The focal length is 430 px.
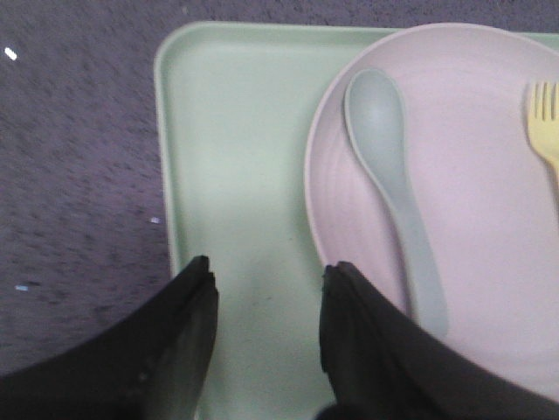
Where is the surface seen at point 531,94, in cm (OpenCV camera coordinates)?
(16.0, -6.1, 27.5)

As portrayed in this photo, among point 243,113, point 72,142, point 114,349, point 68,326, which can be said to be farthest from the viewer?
point 243,113

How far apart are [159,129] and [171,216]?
0.149 feet

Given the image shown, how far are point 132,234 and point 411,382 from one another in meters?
0.165

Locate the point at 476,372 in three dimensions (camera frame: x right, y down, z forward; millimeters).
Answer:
(32, 30, 70)

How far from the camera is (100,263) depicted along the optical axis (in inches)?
7.79

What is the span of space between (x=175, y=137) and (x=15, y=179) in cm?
7.6

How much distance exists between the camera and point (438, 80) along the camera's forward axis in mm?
267

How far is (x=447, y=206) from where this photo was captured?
0.781 ft

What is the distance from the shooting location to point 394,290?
0.217 m

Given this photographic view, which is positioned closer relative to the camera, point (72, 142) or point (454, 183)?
point (72, 142)

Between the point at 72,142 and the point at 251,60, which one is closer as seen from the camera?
the point at 72,142

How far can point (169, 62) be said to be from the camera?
230 mm

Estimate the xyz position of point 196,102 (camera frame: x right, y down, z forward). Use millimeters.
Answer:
(-45, -48, 234)

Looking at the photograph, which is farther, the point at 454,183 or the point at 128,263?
the point at 454,183

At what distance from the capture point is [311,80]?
9.94 inches

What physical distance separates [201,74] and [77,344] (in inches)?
5.81

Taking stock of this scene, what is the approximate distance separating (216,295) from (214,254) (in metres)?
0.092

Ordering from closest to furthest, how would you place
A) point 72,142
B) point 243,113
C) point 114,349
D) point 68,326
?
point 114,349
point 68,326
point 72,142
point 243,113

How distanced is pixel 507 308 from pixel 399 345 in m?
0.176

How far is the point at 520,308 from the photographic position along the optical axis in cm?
22.3

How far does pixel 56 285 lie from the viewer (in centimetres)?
19.1

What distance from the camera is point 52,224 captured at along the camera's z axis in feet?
0.655
